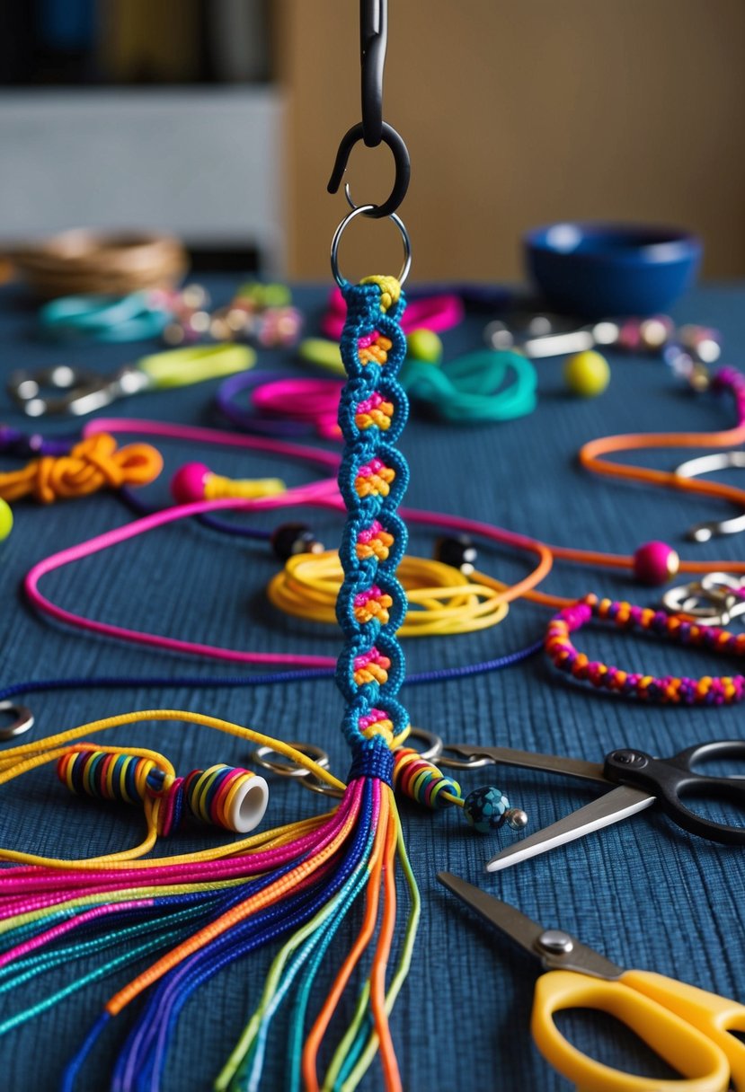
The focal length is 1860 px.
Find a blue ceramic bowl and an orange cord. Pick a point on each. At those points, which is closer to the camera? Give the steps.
Blue ceramic bowl: pixel (611, 268), depth: about 116.7 cm
Orange cord: pixel (227, 923), depth: about 61.1 cm
Compare the depths: 61.1 < 116.7
Closer to the camera: orange cord
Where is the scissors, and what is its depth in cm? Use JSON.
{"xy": [122, 380], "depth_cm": 106.1}
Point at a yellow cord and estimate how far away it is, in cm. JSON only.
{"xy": [420, 583], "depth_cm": 82.7}
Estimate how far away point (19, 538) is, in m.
0.885
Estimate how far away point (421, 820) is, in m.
0.670
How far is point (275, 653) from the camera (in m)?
0.780
